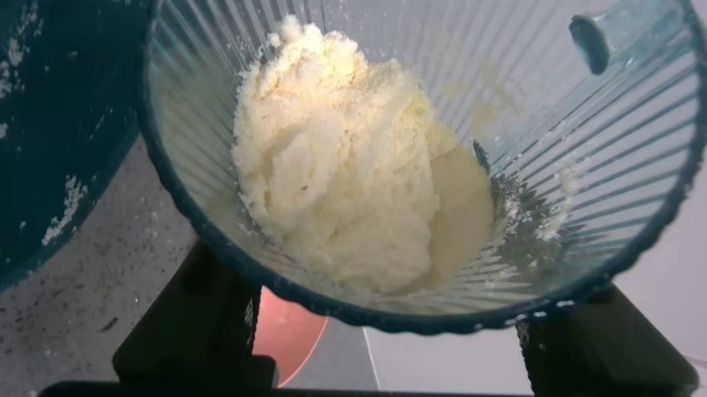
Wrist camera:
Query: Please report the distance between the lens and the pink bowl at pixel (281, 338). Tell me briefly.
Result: 33.1 centimetres or so.
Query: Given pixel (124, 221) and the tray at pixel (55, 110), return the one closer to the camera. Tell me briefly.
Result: The tray at pixel (55, 110), by the look of it.
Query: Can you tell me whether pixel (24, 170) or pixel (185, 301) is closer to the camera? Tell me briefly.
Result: Pixel (185, 301) is the nearer one.
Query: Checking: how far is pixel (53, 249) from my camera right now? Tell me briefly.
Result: 12.8 centimetres from the camera.
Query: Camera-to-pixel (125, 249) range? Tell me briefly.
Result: 23.5 centimetres.
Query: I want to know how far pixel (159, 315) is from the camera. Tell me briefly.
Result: Maybe 7.3 centimetres.
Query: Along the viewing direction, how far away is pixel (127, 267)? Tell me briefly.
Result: Depth: 23.8 centimetres.
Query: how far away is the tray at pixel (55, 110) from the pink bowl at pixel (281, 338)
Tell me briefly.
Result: Best guess: 25.3 centimetres.
